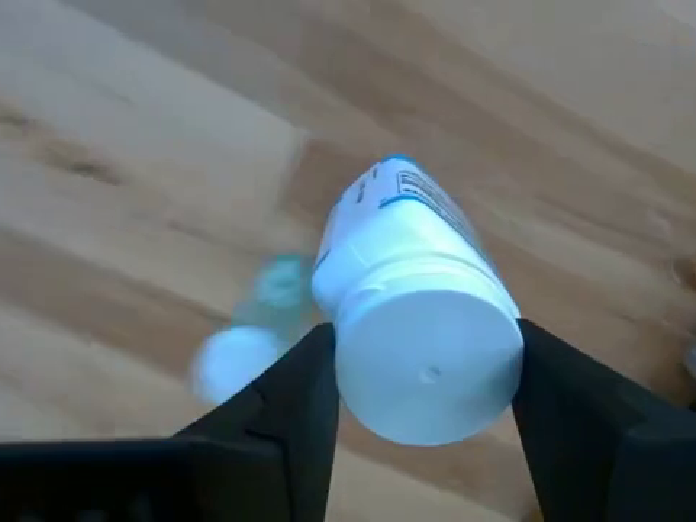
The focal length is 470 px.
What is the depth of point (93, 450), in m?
0.035
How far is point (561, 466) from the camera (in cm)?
7.5
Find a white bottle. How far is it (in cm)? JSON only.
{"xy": [409, 292], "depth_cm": 8.6}
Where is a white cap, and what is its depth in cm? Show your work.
Position in the image: (429, 334)
Edge pixels: (336, 360), (522, 355)
Apparent size = √((522 − 336)² + (360 − 355)²) = 186 px
Physical size ≈ 3.6 cm
Depth = focal length × physical size ÷ apparent size = 470 × 3.6 ÷ 186 = 9.1 cm
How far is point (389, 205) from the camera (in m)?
0.120
